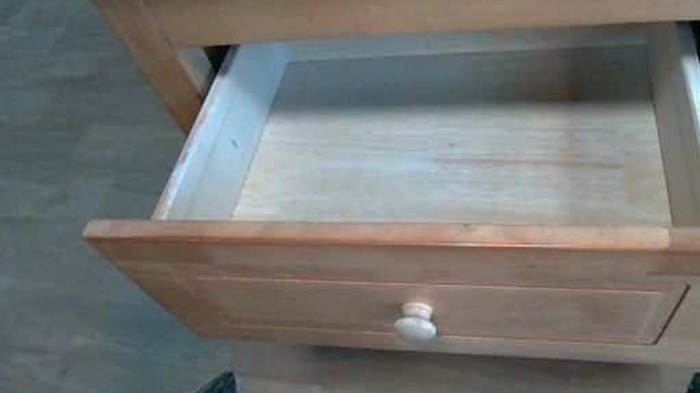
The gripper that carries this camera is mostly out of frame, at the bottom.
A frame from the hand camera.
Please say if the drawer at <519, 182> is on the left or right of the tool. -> right
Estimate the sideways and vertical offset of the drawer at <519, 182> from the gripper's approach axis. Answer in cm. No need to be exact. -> 8 cm to the right / 8 cm down
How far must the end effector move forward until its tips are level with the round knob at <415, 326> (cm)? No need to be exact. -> 18 cm
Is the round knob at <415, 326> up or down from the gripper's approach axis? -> down
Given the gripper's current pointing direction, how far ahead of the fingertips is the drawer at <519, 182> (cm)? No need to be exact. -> 31 cm
